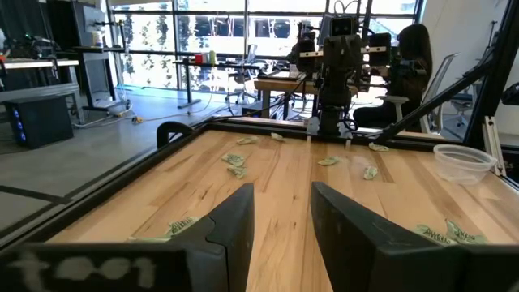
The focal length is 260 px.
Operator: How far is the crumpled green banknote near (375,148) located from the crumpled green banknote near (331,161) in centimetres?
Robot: about 17.4 cm
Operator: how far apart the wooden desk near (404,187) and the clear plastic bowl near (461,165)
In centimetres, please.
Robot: about 14.0 cm
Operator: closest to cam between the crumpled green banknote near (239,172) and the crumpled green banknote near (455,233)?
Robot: the crumpled green banknote near (455,233)
